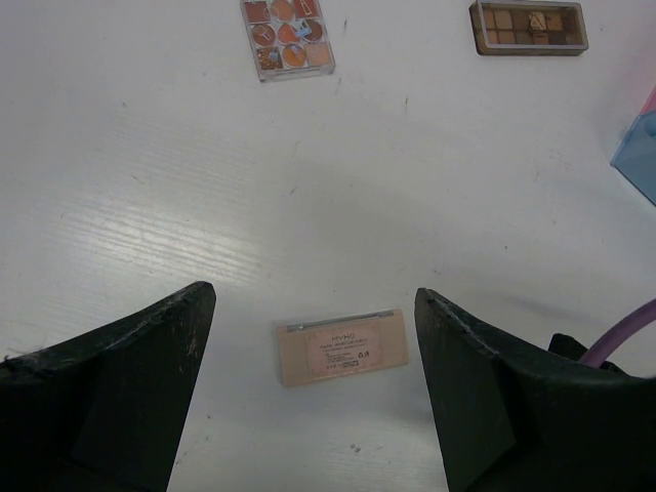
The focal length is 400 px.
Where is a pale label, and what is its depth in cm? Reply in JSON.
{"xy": [350, 349], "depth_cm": 31.7}
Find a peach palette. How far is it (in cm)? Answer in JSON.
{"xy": [290, 45], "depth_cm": 33.3}
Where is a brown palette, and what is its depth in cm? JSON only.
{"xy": [510, 28], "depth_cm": 39.5}
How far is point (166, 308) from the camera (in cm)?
11.5
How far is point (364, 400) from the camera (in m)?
0.326
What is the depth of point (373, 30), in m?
0.360
